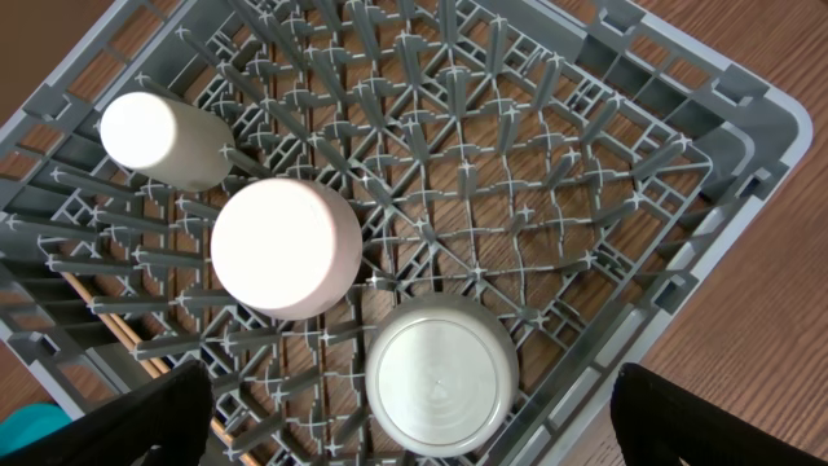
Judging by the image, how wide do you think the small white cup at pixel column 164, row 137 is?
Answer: about 6.2 centimeters
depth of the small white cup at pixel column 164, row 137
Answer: about 30.6 centimeters
